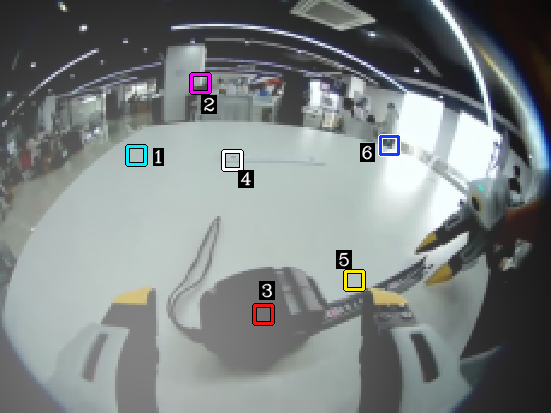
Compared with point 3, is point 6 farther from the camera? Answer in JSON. {"value": true}
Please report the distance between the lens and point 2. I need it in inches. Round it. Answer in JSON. {"value_in": 158}
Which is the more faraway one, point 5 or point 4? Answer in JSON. {"value": "point 4"}
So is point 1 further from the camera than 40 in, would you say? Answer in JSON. {"value": false}
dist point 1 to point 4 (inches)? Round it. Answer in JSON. {"value_in": 12}
